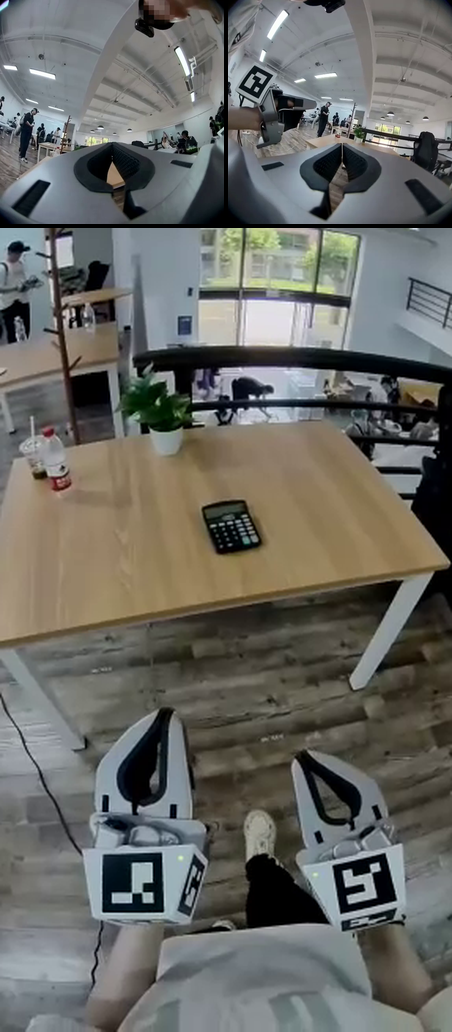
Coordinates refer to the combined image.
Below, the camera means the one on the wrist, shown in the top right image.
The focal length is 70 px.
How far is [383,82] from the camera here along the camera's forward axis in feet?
10.704

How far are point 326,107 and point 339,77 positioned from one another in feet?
8.070

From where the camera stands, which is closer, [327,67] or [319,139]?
[319,139]

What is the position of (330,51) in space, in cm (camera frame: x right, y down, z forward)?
(-42.5, -261.5, 226.3)

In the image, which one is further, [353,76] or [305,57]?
[353,76]

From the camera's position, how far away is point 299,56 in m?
2.435

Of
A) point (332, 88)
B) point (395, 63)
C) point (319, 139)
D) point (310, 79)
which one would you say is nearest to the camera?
point (319, 139)

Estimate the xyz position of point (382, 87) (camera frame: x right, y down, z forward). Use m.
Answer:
(2.937, -1.679, 3.914)

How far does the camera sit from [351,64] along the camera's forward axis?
277.8 centimetres

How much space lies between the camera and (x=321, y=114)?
2935mm

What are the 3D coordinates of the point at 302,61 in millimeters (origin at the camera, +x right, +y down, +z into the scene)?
(-2152, -2908, 2973)

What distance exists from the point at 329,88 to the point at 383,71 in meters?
4.814

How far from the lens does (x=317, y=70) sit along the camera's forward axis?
3.718 m

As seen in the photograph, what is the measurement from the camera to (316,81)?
5.227 m

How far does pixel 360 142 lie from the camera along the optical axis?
107.7cm

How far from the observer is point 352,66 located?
290.1cm

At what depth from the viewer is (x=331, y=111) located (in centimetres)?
703.8

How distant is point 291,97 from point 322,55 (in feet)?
11.817

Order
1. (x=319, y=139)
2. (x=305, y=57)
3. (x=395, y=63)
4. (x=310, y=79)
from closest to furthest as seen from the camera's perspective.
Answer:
(x=319, y=139)
(x=395, y=63)
(x=305, y=57)
(x=310, y=79)

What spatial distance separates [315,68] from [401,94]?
626.0cm

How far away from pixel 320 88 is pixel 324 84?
1.127 m

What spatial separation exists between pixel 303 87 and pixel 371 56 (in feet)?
20.335

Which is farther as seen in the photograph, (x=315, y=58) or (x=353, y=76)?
(x=353, y=76)
